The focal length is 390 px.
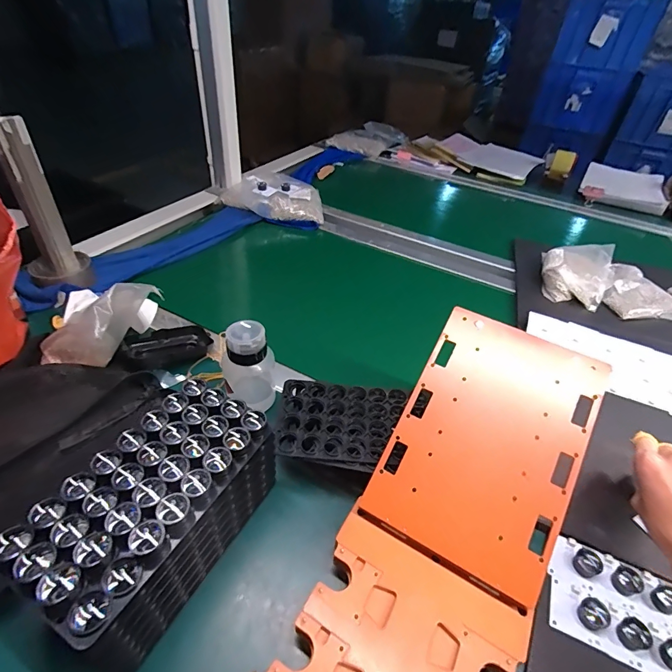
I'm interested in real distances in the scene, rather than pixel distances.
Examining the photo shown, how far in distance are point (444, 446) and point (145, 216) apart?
2.619ft

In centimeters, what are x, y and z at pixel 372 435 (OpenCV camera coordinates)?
(3.9, 10.6, 41.9)

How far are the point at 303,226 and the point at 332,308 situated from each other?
19.9 centimetres

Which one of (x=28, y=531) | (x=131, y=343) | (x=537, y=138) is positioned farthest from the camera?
(x=537, y=138)

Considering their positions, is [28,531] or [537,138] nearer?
[28,531]

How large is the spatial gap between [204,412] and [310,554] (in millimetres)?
176

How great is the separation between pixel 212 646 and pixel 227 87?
1.01 meters

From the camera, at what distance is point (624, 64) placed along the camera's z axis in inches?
71.39

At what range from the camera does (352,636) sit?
308mm

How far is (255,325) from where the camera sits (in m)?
0.45

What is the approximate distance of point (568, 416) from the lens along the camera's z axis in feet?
1.22

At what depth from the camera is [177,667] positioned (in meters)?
0.31

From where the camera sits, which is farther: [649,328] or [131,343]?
[649,328]

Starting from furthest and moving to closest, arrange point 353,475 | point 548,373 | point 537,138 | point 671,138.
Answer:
point 537,138 > point 671,138 > point 353,475 > point 548,373

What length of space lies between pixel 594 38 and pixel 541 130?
413 mm

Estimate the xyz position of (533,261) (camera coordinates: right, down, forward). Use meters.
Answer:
(0.413, -0.155, 0.823)

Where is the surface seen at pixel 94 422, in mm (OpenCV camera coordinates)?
(-259, 93, 421)

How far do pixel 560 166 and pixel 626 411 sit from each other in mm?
970

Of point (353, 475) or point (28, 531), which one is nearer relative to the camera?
point (28, 531)

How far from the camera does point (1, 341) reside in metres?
0.52

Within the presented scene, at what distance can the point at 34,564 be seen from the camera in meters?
0.25

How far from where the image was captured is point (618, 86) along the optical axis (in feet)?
6.13

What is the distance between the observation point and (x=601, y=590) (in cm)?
36.7
